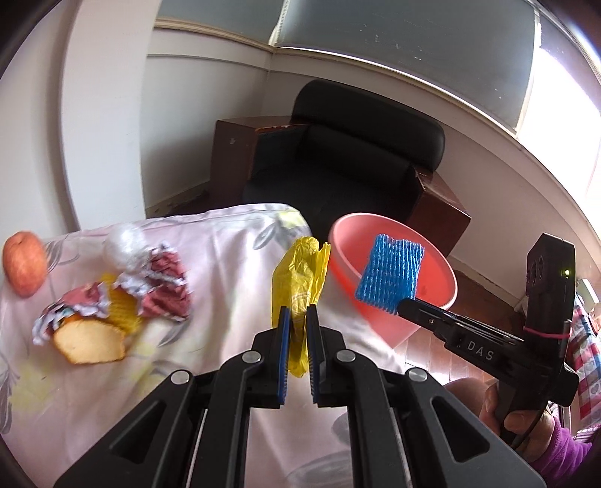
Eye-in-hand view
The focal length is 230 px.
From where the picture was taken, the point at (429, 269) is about 14.9 in away.
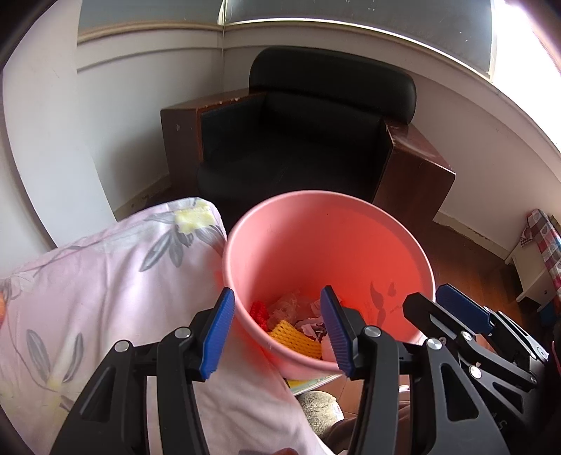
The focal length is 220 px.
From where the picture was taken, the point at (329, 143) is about 33.6 in away.
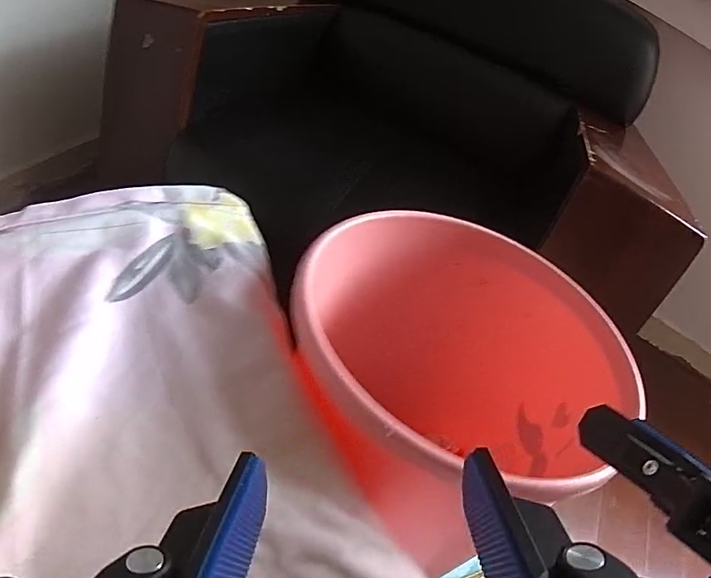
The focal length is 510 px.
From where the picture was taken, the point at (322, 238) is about 11.7 in away.
